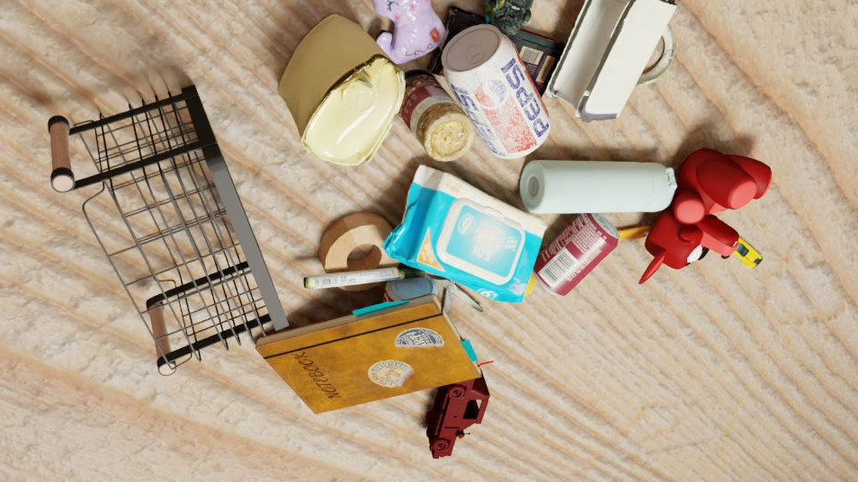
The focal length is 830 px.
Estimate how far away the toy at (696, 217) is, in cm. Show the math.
Edges: (694, 151), (647, 279)
Actual size parallel to the image plane ≈ 18.4 cm
Size in the image = √((694 - 647)² + (279 - 151)²) = 136 px
Distance = focal length × actual size / size in the image = 830 × 18.4 / 136 = 112.3 cm
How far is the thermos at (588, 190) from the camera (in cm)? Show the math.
Edges: (518, 186), (677, 186)
Actual size parallel to the image plane ≈ 20.0 cm
Size in the image = 677 - 518 = 159 px
Distance = focal length × actual size / size in the image = 830 × 20.0 / 159 = 104.4 cm
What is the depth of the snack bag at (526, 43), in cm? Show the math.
Edges: (445, 20), (560, 57)
Actual size parallel to the image plane ≈ 13.2 cm
Size in the image = √((560 - 445)² + (57 - 20)²) = 121 px
Distance = focal length × actual size / size in the image = 830 × 13.2 / 121 = 90.5 cm
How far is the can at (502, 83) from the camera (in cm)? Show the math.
Edges: (460, 31), (536, 149)
Actual size parallel to the image plane ≈ 14.8 cm
Size in the image = √((536 - 460)² + (149 - 31)²) = 140 px
Distance = focal length × actual size / size in the image = 830 × 14.8 / 140 = 87.7 cm
